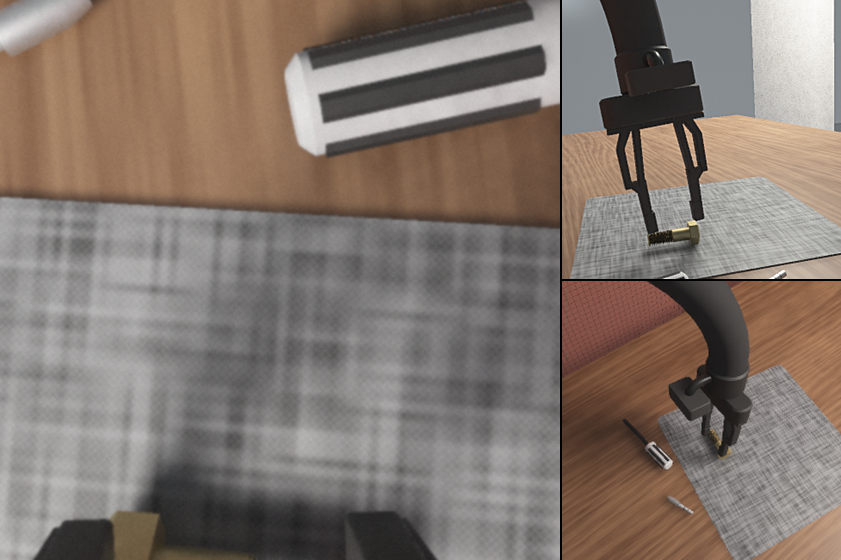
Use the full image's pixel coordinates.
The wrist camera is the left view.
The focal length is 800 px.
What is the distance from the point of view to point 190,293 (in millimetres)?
186

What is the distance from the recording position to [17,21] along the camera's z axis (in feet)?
0.59

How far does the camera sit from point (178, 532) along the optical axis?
0.18 meters

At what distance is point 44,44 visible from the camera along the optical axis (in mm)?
192

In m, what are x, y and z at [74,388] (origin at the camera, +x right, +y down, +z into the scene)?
(-0.049, 0.026, 0.185)

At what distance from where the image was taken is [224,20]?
0.19 m

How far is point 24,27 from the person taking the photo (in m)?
0.18

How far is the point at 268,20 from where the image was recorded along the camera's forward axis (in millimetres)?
191

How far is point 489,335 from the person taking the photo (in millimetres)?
185
